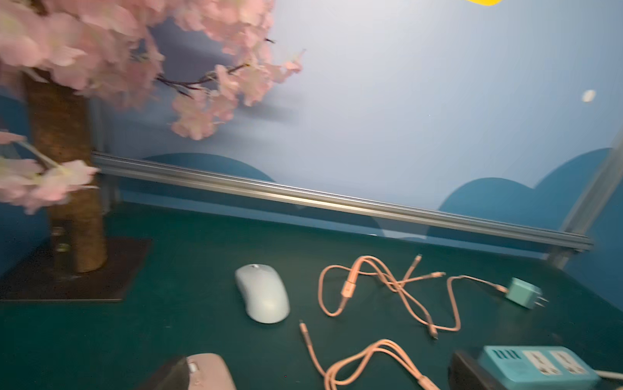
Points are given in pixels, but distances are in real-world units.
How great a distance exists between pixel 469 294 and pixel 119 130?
729 millimetres

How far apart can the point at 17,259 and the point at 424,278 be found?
2.045 ft

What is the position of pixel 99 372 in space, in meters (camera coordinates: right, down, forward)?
(-0.205, 0.161, 0.246)

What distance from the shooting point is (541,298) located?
502 millimetres

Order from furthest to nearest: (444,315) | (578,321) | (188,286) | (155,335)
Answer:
1. (578,321)
2. (444,315)
3. (188,286)
4. (155,335)

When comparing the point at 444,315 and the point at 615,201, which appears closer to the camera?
the point at 444,315

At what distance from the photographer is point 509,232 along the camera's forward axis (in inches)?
24.93

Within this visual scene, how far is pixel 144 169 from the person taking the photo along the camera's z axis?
495 millimetres

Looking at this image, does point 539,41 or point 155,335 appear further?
point 539,41

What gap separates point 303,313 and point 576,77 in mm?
753

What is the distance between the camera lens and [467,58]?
21.65 inches

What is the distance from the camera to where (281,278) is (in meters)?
0.409

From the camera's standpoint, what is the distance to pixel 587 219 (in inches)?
25.32

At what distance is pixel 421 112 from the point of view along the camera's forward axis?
0.584m

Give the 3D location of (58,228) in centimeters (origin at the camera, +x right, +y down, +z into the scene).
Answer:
(-30.2, 3.7, 31.5)

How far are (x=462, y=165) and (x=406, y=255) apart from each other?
265 mm

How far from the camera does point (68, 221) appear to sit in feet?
1.034

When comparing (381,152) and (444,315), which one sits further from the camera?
(381,152)

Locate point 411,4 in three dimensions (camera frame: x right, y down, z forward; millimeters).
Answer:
(191, -338, 506)

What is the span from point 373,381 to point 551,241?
2.175 feet

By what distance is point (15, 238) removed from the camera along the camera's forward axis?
0.360 m

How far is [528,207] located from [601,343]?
0.339 metres

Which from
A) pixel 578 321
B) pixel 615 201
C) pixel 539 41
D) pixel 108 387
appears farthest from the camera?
pixel 615 201
